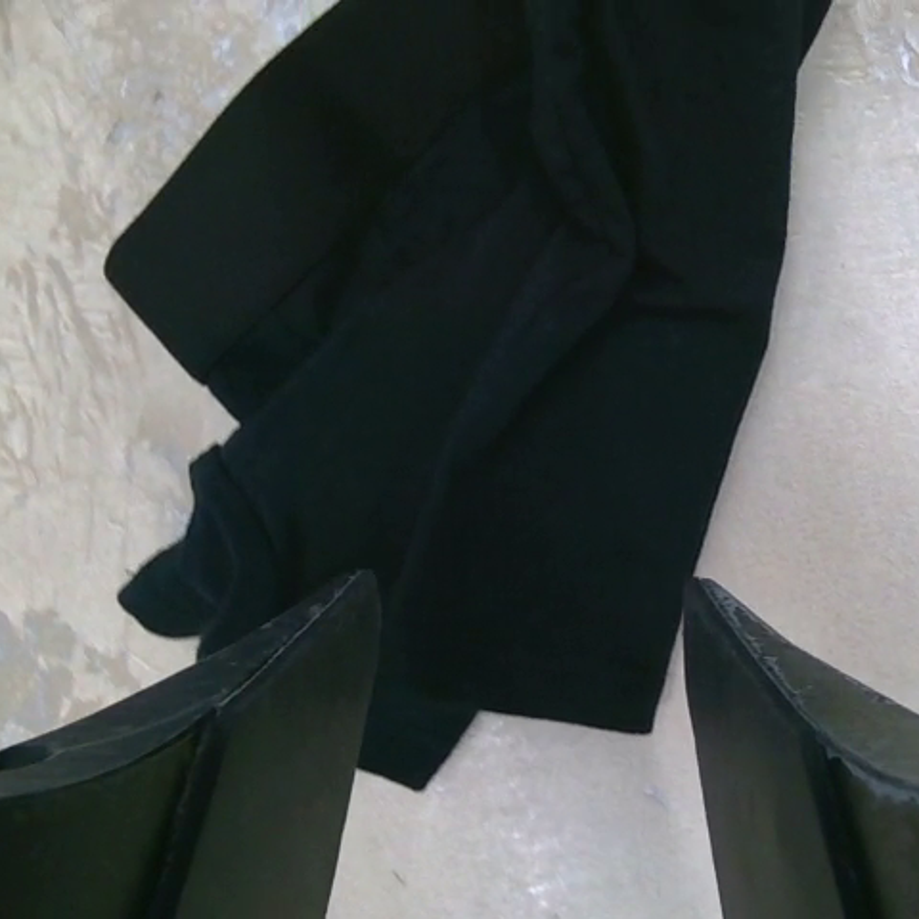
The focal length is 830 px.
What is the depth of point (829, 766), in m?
0.070
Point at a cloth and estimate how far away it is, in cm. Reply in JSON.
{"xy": [448, 257], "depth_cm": 20.8}
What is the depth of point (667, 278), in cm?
18.9
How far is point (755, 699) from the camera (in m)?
0.092
